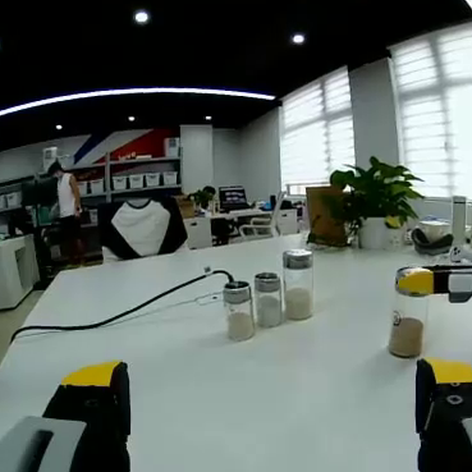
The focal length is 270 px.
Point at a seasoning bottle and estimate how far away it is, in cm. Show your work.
Location: (298, 275)
Edges: (298, 250), (298, 319)
Size in the image = 319 - 250 = 69 px
Actual size ~ 12.6 cm
Distance from the camera = focal length * actual size / size in the image = 270 * 12.6 / 69 = 49.3 cm
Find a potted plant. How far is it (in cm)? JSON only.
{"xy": [377, 192], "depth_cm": 95.6}
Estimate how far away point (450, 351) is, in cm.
31.8
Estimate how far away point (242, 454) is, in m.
0.195
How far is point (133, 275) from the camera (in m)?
0.789
